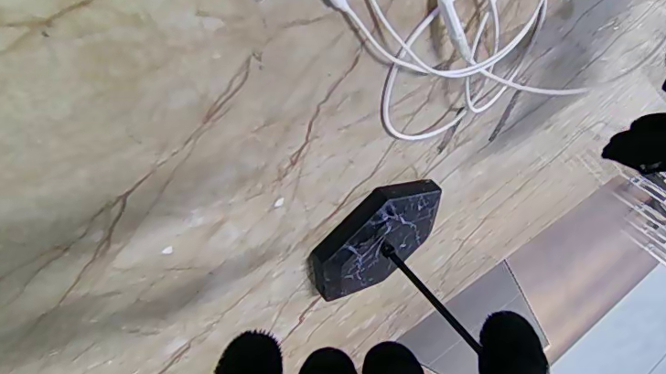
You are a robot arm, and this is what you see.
**Depth-wise, point (470, 250) or point (166, 110): which comes first?**
point (166, 110)

**Depth-wise, point (658, 184) or point (478, 229): which comes first?**
point (478, 229)

**Depth-wise, point (571, 238) or point (304, 96): which comes first?**
point (304, 96)

**I'd like the distance from the camera to point (584, 260).**
about 68.4 cm

**I need the actual distance from point (584, 260) to point (571, 238), not the on-screen one.**
about 3.7 cm

